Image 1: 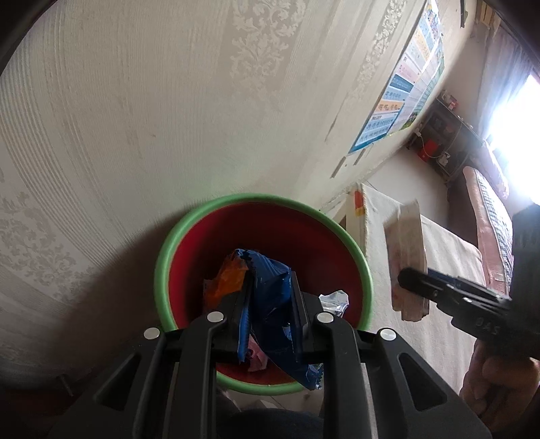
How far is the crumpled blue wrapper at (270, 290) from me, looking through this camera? approx. 0.101 m
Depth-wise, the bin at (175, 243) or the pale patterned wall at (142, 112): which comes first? the pale patterned wall
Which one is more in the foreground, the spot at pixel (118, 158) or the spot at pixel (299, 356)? the spot at pixel (299, 356)
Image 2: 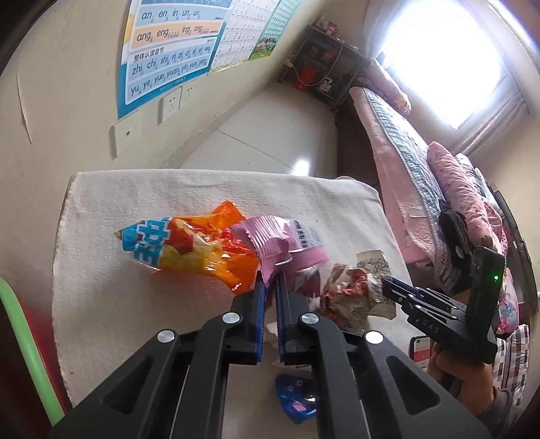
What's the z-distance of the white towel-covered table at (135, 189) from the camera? approx. 0.198 m
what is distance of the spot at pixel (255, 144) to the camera approx. 1.058 m
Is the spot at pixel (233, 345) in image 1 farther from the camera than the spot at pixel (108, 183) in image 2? nope
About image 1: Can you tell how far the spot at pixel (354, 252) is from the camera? approx. 0.248 m
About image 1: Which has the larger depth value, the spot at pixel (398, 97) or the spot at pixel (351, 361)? the spot at pixel (398, 97)
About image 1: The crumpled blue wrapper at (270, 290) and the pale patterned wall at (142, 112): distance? approx. 0.151 m
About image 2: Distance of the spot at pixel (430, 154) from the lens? approx. 0.856 m
